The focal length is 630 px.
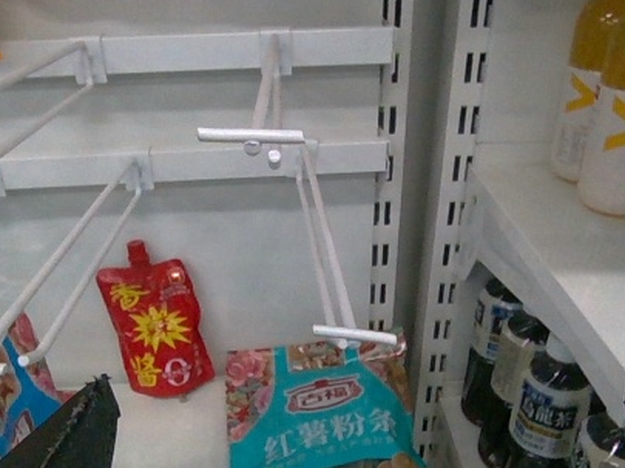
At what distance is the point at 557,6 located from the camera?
0.540 meters

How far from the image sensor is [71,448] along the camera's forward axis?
3.15 inches

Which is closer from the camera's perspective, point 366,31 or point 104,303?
point 366,31

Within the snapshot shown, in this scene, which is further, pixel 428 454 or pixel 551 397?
pixel 428 454

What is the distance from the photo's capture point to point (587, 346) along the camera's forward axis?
36.6cm

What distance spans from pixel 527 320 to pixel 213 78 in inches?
13.98

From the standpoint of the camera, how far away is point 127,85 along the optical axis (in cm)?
53.3

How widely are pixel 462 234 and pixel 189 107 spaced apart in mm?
297

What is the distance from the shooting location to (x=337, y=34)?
518mm

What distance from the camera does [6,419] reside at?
381mm

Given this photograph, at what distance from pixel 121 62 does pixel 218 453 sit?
1.200 feet

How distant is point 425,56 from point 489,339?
0.287m

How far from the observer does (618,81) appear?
1.503ft

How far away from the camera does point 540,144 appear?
0.602m

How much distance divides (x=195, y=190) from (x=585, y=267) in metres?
0.348

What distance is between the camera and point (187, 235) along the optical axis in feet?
2.017

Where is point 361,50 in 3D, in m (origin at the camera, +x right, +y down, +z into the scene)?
(0.041, -0.153, 0.526)

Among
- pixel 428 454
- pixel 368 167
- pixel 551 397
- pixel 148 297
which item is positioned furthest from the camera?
pixel 428 454

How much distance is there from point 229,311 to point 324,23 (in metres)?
0.308

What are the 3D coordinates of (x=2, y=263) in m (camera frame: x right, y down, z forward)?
(-0.304, 0.029, 0.603)

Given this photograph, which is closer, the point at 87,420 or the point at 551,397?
the point at 87,420

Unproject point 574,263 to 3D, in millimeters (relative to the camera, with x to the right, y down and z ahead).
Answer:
(184, 21, 431)

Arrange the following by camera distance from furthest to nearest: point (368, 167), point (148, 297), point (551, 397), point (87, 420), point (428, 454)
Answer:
point (428, 454), point (148, 297), point (368, 167), point (551, 397), point (87, 420)
